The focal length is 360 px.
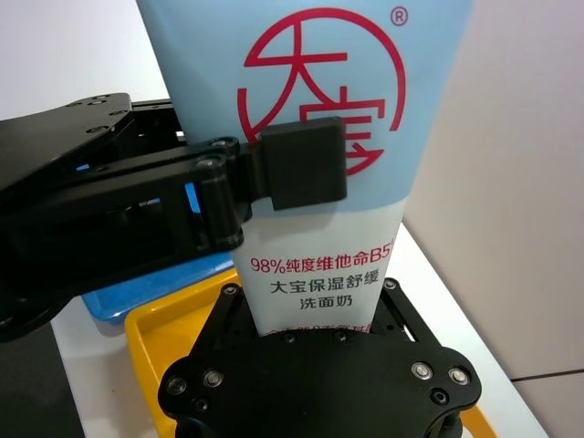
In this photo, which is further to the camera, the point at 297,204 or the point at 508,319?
the point at 508,319

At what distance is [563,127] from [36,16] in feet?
2.427

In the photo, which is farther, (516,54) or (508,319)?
(508,319)

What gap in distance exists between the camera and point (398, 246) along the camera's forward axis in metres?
0.535

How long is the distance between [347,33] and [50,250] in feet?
0.235

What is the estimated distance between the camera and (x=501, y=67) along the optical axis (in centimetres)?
38.6

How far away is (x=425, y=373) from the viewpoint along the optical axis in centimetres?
10.9

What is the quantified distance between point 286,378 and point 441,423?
0.150 feet

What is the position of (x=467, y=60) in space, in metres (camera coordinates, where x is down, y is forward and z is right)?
(-0.184, 0.415, 0.204)

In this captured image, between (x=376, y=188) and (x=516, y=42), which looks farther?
(x=516, y=42)

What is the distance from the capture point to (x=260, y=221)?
0.318 ft

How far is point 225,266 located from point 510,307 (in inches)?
14.78

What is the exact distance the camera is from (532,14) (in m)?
0.346

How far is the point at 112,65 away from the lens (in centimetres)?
55.5

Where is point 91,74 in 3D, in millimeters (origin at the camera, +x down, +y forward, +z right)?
(-218, 537, -305)

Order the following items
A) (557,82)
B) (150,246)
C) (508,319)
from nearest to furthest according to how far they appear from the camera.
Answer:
(150,246)
(557,82)
(508,319)

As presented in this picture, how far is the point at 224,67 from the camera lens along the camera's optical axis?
7.6 cm

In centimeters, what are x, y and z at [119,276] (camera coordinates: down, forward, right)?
(1.2, 7.0, -3.4)

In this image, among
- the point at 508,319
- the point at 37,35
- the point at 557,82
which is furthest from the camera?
the point at 37,35

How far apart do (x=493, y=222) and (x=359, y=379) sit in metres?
0.420

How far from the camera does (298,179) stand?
0.083 m

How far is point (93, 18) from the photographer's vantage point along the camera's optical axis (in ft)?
1.937

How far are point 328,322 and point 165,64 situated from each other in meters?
0.093
